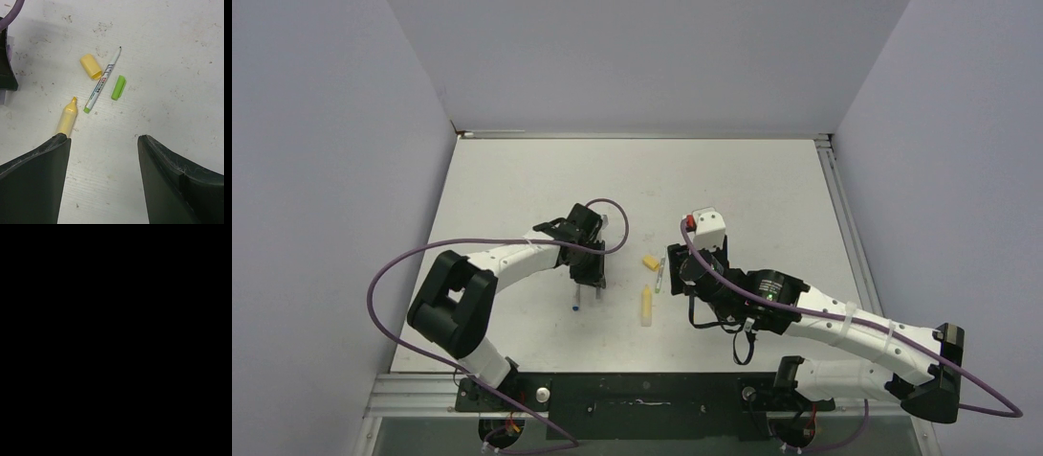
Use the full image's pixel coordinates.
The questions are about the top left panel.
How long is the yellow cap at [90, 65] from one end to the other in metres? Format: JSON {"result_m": 0.047}
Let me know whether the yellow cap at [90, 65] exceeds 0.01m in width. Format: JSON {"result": true}
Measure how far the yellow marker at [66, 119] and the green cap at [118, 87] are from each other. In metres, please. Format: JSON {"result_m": 0.104}
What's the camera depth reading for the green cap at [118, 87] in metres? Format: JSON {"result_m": 0.348}
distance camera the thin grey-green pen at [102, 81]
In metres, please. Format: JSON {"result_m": 0.351}
